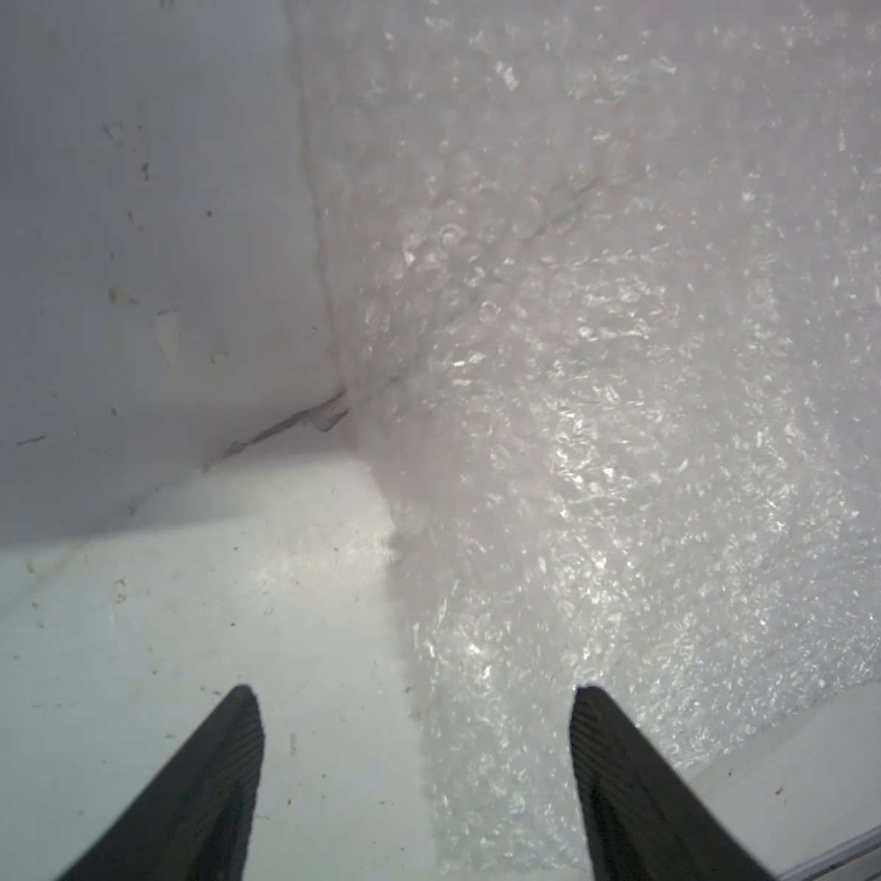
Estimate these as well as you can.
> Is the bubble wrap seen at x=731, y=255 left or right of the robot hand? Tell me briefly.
Relative to the gripper, the bubble wrap seen at x=731, y=255 is on the right.
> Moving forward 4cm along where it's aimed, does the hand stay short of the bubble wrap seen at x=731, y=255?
yes
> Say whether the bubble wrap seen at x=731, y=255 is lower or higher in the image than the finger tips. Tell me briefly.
The bubble wrap seen at x=731, y=255 is higher in the image.
